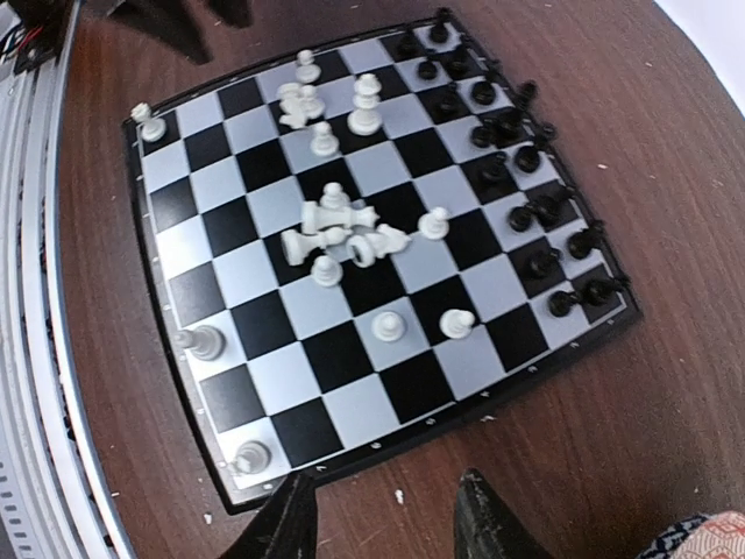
Input: What movement along the gripper's own three axes takes its tips to the white pawn at (154, 127)?
Output: left: 15.7 centimeters, up: 8.9 centimeters, forward: 18.9 centimeters
Input: fingertips to the board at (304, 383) under 9 centimeters?
Output: no
